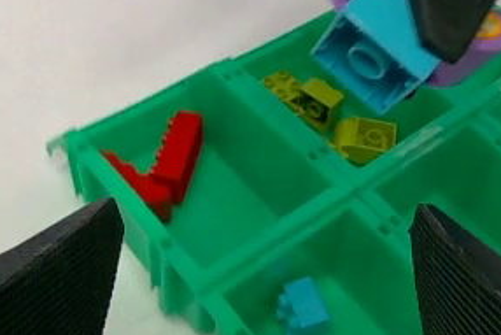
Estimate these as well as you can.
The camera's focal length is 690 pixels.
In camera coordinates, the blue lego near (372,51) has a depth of 20.5 cm.
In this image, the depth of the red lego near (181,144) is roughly 48.8 cm.
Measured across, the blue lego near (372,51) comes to 3.2 cm.
